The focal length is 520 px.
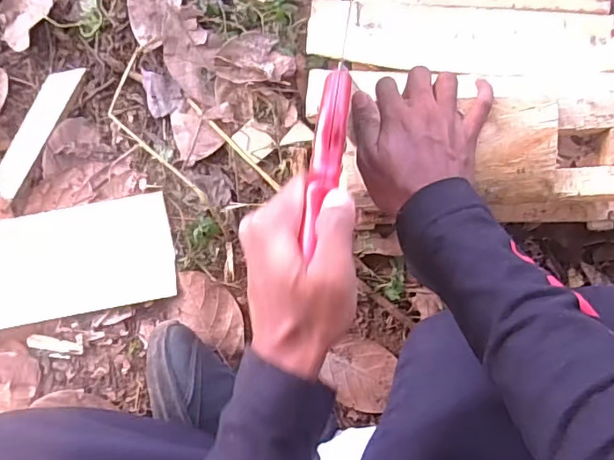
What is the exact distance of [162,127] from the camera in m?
0.550

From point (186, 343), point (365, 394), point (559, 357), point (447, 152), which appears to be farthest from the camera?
point (365, 394)

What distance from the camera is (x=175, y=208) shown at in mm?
547

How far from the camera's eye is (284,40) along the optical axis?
53.3cm

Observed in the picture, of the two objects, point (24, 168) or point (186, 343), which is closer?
point (186, 343)

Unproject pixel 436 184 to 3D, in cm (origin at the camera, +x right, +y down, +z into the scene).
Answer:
(9.6, -3.4, 37.9)

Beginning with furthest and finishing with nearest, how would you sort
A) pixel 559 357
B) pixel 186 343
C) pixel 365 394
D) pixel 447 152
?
1. pixel 365 394
2. pixel 186 343
3. pixel 447 152
4. pixel 559 357

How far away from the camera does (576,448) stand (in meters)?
0.260

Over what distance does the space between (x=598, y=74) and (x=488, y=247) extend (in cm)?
29.6

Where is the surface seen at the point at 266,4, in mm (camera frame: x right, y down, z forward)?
(-42, -235, 535)

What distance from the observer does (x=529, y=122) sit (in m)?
0.422

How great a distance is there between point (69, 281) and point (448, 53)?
18.02 inches

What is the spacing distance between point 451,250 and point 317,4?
0.317 metres

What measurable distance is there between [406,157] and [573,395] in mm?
194

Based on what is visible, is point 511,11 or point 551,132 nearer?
point 551,132

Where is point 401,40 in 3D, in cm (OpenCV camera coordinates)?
(9.6, -19.2, 51.6)

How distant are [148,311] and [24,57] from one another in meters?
0.300

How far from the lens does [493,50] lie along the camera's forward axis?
0.510m

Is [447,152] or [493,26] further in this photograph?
[493,26]

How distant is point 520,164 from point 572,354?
196mm

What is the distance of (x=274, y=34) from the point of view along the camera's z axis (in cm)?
53.0

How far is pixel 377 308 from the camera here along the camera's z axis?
1.768ft

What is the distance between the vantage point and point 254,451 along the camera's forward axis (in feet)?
0.954
